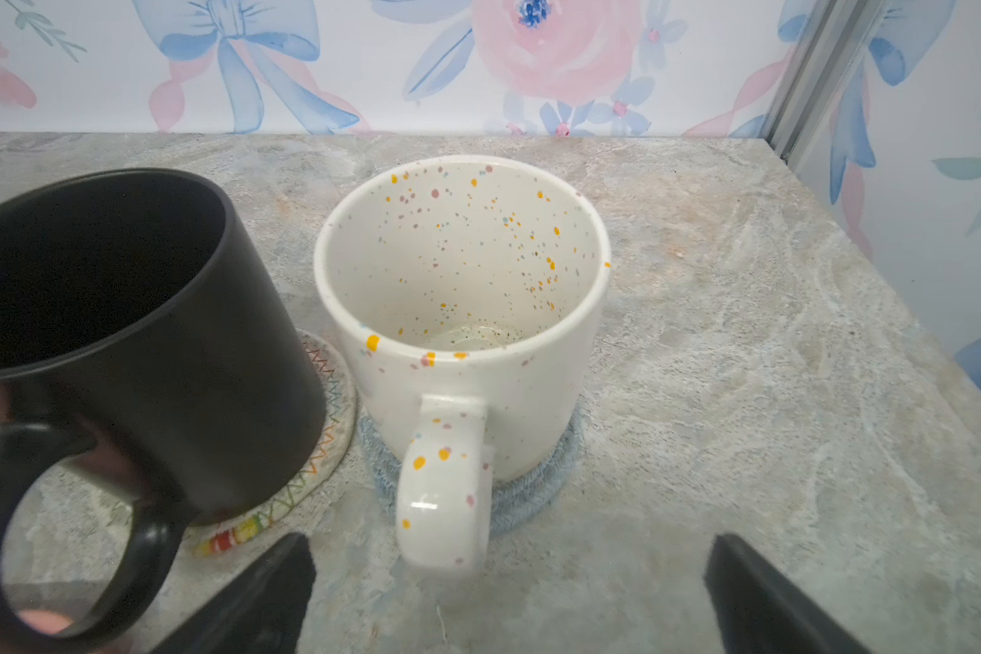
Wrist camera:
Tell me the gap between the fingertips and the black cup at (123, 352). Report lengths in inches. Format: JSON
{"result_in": 4.2}

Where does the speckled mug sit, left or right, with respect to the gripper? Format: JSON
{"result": "left"}

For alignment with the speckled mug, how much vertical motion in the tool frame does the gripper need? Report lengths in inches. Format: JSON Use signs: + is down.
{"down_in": -1.1}

